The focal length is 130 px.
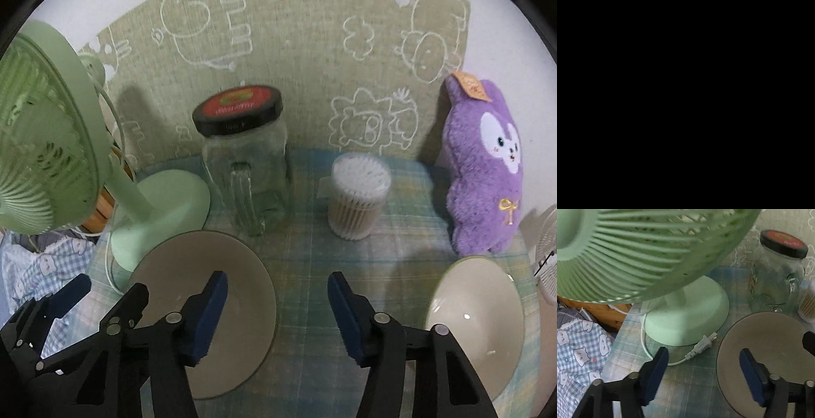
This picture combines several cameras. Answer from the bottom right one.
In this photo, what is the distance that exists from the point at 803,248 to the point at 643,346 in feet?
0.912

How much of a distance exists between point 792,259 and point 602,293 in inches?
7.67

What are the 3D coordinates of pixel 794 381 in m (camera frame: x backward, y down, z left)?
(-0.106, 0.083, -0.126)

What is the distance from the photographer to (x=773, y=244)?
0.120 m

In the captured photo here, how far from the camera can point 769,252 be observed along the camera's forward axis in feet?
0.431

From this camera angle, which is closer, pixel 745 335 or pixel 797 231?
pixel 745 335

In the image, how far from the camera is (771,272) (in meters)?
0.141

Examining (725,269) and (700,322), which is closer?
(700,322)

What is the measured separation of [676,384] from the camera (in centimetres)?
17.2

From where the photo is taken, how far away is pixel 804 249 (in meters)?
0.103

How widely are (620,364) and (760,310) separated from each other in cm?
26.0

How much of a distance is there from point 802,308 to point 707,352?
0.660ft

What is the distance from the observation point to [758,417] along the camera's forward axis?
0.079 m

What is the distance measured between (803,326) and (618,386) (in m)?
0.195

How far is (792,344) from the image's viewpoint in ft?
0.402

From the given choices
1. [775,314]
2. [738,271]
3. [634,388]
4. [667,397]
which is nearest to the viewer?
[634,388]

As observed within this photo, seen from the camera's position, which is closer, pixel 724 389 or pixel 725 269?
pixel 724 389

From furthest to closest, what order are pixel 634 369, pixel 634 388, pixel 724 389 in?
1. pixel 634 369
2. pixel 724 389
3. pixel 634 388

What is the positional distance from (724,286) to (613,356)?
10.34 inches

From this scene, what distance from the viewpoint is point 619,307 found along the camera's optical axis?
20.18 inches

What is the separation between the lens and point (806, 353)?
0.342 feet

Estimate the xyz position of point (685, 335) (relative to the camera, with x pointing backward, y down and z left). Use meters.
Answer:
(-0.205, 0.035, 0.001)

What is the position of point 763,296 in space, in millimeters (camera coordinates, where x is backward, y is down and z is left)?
(-177, -26, -116)
